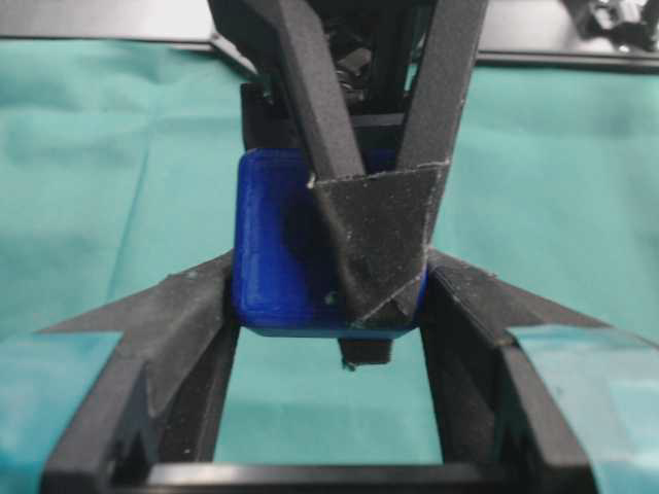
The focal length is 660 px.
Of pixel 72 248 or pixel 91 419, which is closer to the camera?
pixel 91 419

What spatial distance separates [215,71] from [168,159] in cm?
11.3

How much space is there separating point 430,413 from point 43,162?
0.363 meters

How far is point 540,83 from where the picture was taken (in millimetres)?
606

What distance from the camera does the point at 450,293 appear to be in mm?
130

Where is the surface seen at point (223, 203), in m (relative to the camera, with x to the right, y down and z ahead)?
(-0.073, -0.032, 0.513)

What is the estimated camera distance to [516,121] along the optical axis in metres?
0.576

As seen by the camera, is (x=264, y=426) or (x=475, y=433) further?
(x=264, y=426)

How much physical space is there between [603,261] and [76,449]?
0.473 meters

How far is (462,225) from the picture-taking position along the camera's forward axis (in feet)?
1.659

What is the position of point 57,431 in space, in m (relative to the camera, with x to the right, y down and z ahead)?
(-0.035, 0.026, 0.089)

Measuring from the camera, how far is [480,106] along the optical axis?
58.6 cm

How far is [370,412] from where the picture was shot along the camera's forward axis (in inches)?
16.32

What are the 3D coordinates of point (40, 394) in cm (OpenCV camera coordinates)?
(-3.7, 2.0, 8.8)

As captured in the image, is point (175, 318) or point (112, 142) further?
point (112, 142)

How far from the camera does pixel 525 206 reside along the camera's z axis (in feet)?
1.703

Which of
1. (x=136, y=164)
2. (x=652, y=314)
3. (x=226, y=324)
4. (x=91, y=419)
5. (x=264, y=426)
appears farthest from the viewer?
(x=136, y=164)

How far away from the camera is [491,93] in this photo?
59.6cm

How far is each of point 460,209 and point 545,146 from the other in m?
0.108

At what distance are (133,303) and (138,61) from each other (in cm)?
53.6

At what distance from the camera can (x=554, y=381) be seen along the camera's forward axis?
0.090 metres

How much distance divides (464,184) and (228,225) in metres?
0.193

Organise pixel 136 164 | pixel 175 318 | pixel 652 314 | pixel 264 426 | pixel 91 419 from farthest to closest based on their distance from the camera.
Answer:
pixel 136 164
pixel 652 314
pixel 264 426
pixel 175 318
pixel 91 419
